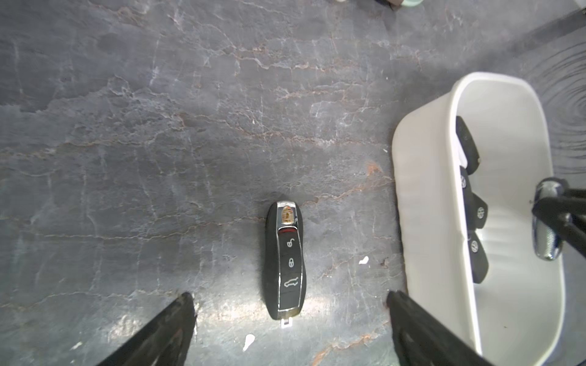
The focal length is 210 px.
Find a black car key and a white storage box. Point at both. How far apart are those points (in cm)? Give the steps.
Black car key: pixel (283, 273), depth ≈ 14.1 cm
White storage box: pixel (503, 314), depth ≈ 23.6 cm
Gap across the image ≈ 26.5 cm
Depth gap = 23.6 - 14.1 = 9.5 cm
Total distance = √(gap across the image² + depth gap²) = √(26.5² + 9.5²) = 28.2 cm
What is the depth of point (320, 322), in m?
0.173
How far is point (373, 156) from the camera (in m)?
0.203
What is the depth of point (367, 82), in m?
0.204
